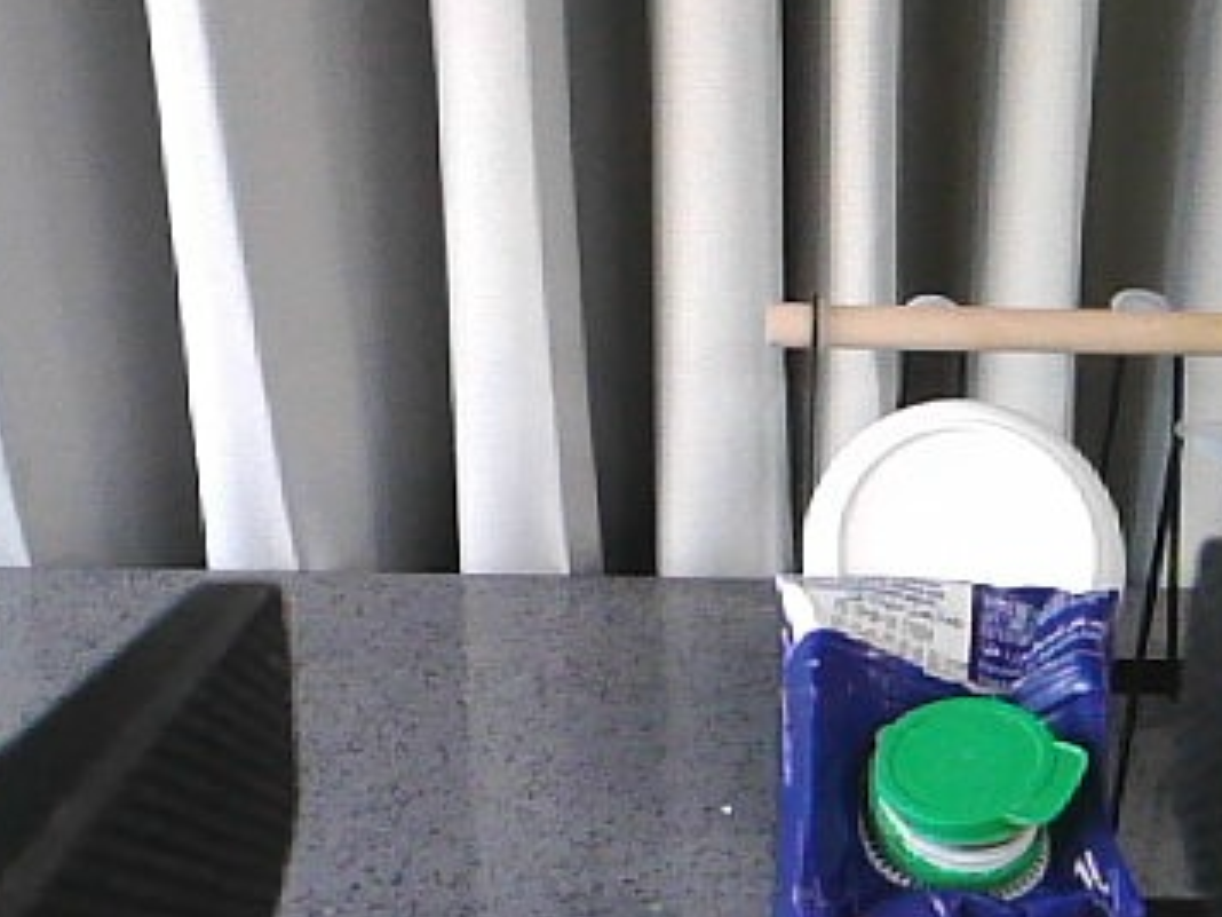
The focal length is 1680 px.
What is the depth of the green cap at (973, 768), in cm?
28.0
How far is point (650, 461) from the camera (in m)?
0.717
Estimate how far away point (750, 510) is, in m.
0.698
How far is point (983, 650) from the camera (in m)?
0.314
